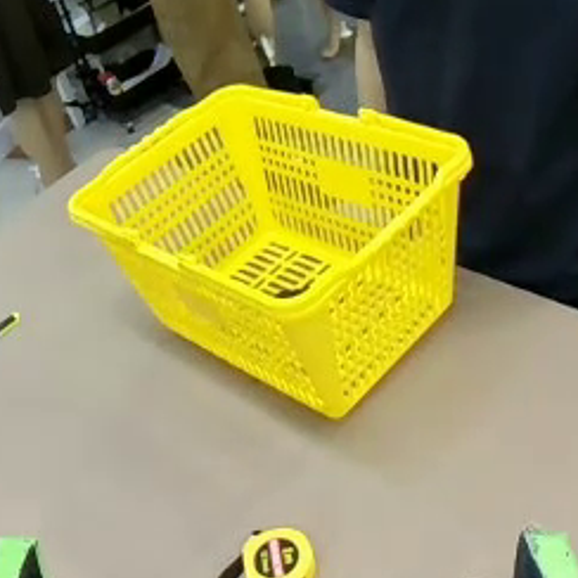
narrower than 500 millimeters, the yellow basket?
Answer: yep
Quick one: depth of the yellow basket (mm)?
Answer: 1034
